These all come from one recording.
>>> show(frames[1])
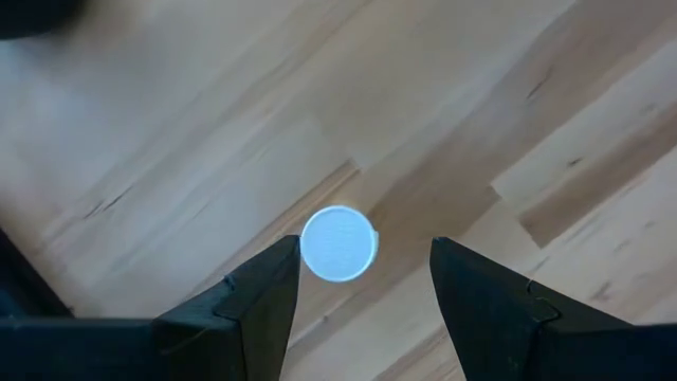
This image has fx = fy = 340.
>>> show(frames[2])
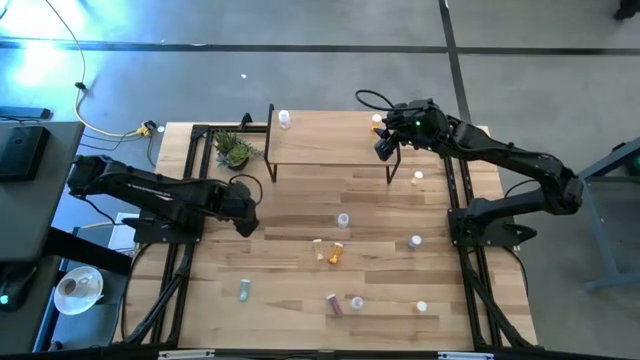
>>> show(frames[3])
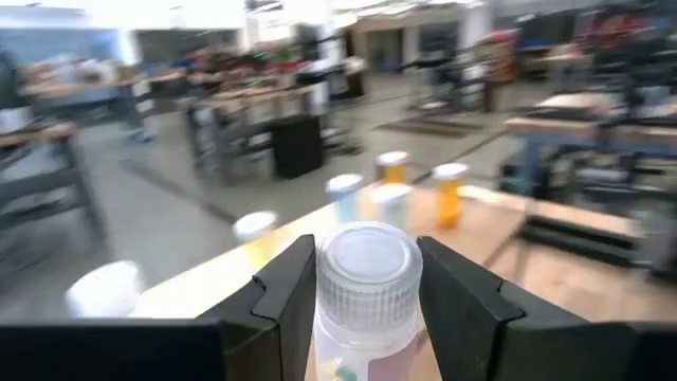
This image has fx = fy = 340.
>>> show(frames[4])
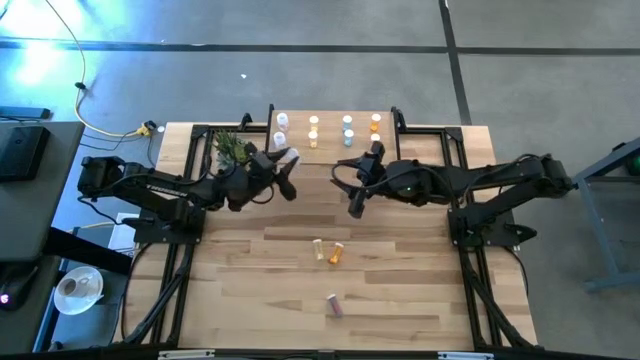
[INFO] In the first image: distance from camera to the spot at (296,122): 19 cm.
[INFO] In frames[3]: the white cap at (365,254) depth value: 10 cm.
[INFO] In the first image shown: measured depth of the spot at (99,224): 20 cm.
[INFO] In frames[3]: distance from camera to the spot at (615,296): 44 cm.
